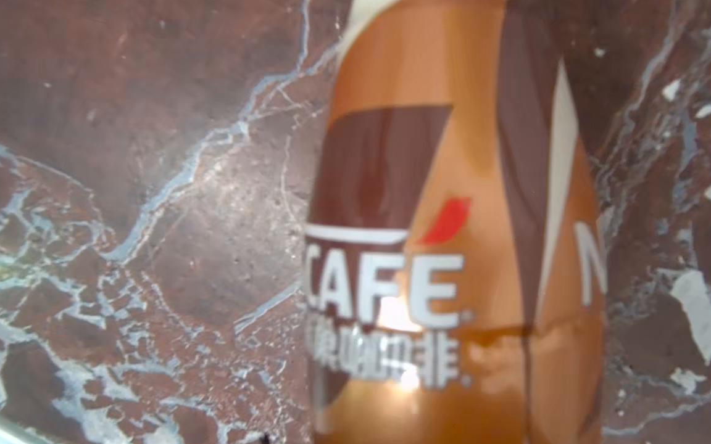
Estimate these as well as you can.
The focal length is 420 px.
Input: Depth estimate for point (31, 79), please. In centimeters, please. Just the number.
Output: 12.9
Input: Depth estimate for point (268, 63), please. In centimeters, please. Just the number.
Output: 11.3
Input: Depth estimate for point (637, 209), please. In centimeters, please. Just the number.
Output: 9.8
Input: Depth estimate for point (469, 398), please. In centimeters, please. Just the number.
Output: 6.0
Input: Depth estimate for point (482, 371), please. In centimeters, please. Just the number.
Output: 5.9
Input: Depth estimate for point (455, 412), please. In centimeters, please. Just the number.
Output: 6.0
